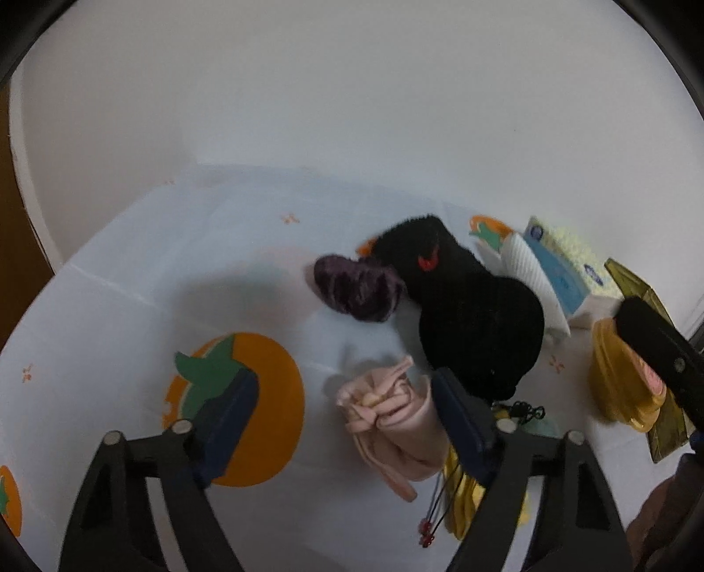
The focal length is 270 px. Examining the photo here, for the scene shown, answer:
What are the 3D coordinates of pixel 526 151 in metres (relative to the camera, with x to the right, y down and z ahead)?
(0.213, -0.172, 0.234)

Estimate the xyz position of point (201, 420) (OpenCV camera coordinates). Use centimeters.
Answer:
(-4.7, 4.0, 7.0)

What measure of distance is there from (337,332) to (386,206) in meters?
0.162

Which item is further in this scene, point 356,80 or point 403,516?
point 356,80

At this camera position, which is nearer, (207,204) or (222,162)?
(207,204)

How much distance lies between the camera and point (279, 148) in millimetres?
299

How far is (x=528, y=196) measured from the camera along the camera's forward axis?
27.2 cm

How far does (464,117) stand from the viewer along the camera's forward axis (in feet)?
0.762

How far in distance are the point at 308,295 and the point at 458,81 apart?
0.277 m

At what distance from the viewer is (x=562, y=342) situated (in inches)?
6.26

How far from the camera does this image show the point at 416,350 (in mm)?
142

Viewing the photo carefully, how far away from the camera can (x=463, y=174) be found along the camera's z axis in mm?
279

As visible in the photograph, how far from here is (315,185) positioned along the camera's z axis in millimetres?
266

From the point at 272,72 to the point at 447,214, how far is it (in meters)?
0.269

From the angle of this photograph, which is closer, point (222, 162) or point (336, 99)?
point (336, 99)

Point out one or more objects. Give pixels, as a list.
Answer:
- yellow pouch (462,502)
- purple scrunchie (359,286)
- black fuzzy sock (466,308)
- pink knotted cloth (391,417)
- tablecloth (175,273)

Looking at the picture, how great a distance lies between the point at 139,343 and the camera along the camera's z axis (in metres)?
0.113

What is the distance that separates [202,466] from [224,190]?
25.7 centimetres
